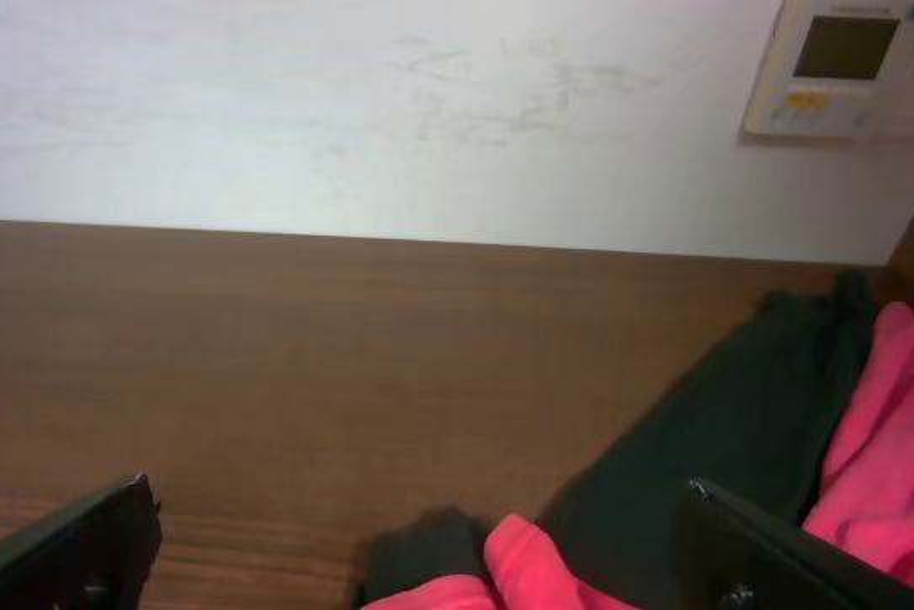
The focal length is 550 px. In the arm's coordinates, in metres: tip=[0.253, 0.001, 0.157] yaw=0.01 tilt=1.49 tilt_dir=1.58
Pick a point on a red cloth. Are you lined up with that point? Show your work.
Red cloth: pixel (886, 510)
Where the gripper would land if lowered straight down: below the picture
Offset right in the picture: about 0.265 m
Offset up in the picture: about 0.142 m
Picture right, in the arm's axes = (cos(yaw), sin(yaw)) = (cos(0.01), sin(0.01)) = (1.000, 0.010)
Picture up, in the arm's axes = (-sin(yaw), cos(yaw)) = (-0.010, 1.000)
Move = offset right * picture right + offset up * picture up = 0.265 * (1.000, 0.010) + 0.142 * (-0.010, 1.000) = (0.264, 0.145) m
New position = tip + move = (0.253, 0.001) + (0.264, 0.145) = (0.517, 0.146) m
Length of the move = sqrt(0.264^2 + 0.145^2) = 0.301 m
Lined up (within 0.02 m)? 0.301 >= 0.02, so no
